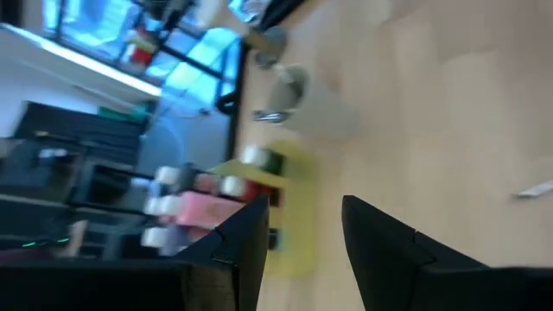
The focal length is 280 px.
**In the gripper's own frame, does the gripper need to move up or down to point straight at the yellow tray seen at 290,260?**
For pointing at the yellow tray seen at 290,260, the required vertical shift in the tool frame is down.

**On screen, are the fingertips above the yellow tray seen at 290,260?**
Yes.

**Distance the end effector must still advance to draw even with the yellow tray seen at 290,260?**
I'd say 182 mm.

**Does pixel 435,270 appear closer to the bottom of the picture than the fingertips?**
Yes.

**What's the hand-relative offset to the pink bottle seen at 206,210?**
Head 119 mm left, 159 mm down and 266 mm forward.

